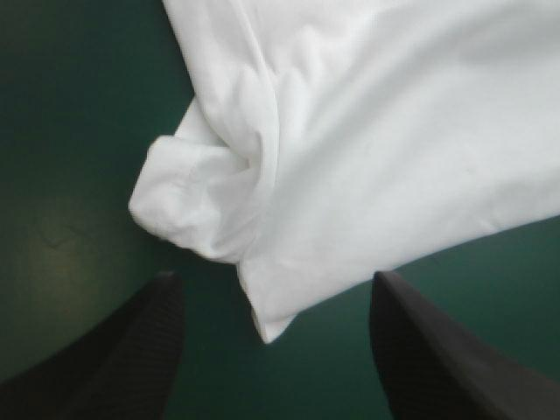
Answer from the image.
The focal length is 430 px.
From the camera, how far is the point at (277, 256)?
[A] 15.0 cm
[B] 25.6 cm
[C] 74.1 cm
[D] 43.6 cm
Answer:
B
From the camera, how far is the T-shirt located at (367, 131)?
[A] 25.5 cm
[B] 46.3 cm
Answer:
A
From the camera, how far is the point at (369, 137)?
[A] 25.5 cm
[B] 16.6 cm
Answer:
A
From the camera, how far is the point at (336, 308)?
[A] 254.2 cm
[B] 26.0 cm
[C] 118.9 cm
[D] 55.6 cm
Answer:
B
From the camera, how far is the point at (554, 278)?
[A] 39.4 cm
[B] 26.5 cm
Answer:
B
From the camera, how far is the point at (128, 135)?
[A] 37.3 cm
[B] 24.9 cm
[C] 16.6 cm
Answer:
B
